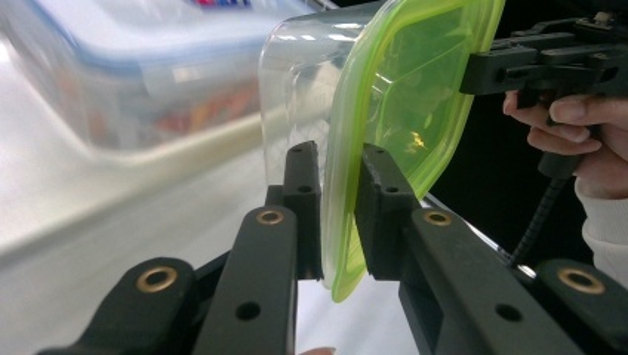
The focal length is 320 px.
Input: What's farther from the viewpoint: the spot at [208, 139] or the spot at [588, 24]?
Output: spot at [208, 139]
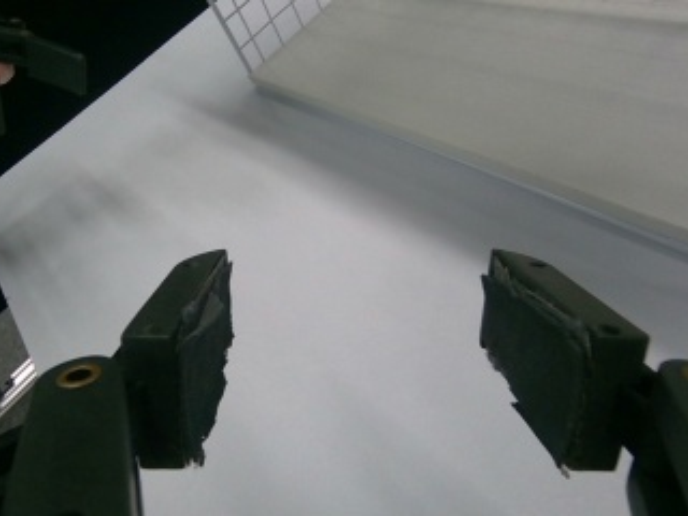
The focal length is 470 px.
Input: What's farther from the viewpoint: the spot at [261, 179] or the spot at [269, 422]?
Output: spot at [261, 179]
